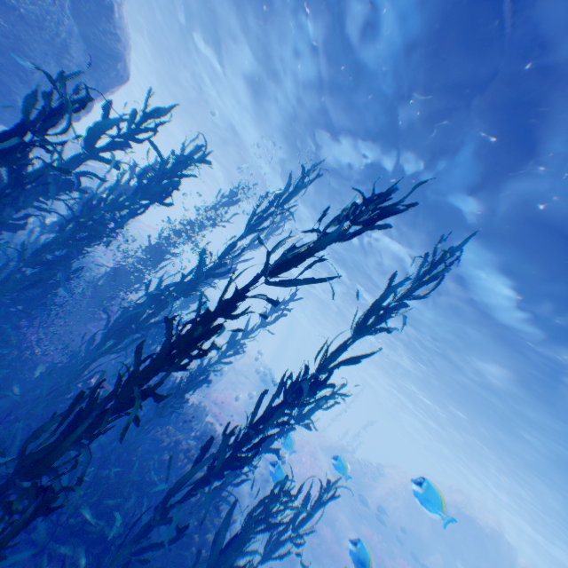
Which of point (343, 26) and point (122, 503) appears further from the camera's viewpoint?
point (343, 26)

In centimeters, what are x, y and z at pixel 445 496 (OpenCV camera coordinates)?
(1346, 1766, 2359)

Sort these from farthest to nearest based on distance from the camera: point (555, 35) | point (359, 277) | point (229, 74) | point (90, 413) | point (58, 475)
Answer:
point (359, 277)
point (229, 74)
point (555, 35)
point (90, 413)
point (58, 475)

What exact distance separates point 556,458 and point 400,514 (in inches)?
428

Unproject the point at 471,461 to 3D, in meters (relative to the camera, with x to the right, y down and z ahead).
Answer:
(20.13, 19.08, 30.45)

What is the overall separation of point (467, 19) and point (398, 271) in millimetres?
10945

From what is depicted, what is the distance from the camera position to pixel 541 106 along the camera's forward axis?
6051mm

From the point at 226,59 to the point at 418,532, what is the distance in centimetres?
3295

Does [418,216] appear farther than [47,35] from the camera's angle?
Yes

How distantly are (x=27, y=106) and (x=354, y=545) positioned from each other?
358 inches

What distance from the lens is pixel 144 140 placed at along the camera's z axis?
19.1 ft

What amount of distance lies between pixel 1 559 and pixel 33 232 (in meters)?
7.06

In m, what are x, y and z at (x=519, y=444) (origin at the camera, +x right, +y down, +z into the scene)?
(15.03, 10.21, 18.11)

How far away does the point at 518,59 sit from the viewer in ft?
19.2

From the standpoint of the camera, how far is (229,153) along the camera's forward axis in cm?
2488

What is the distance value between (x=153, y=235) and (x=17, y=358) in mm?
21426

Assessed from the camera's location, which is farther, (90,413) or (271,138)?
(271,138)

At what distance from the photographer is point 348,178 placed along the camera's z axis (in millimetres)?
13398

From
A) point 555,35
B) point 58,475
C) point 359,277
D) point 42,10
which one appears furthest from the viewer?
point 359,277

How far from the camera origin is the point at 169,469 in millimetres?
4445

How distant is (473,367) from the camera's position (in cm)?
1616

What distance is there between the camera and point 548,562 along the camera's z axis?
33781 millimetres

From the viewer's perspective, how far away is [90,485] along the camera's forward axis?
5508mm
